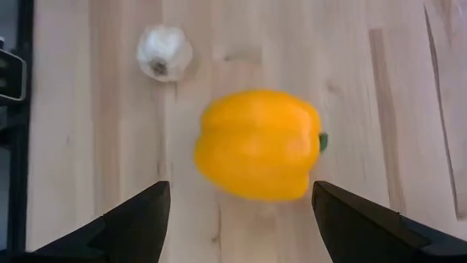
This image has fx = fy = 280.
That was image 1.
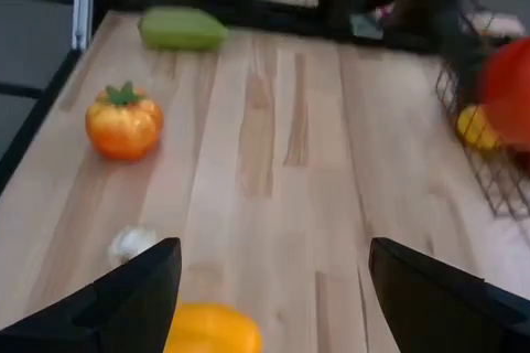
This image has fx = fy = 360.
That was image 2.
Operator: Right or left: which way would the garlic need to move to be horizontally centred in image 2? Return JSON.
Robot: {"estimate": "right"}
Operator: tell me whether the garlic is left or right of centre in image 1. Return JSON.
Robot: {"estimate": "left"}
